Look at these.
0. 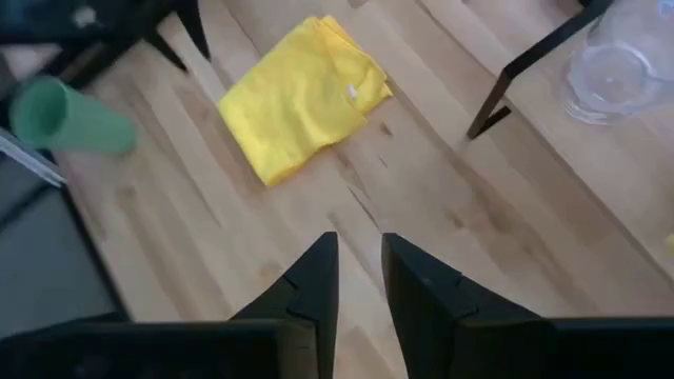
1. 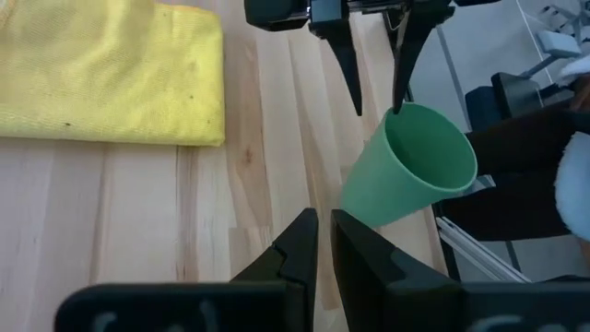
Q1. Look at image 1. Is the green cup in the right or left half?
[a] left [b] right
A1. [b] right

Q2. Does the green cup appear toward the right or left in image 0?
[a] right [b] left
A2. [b] left

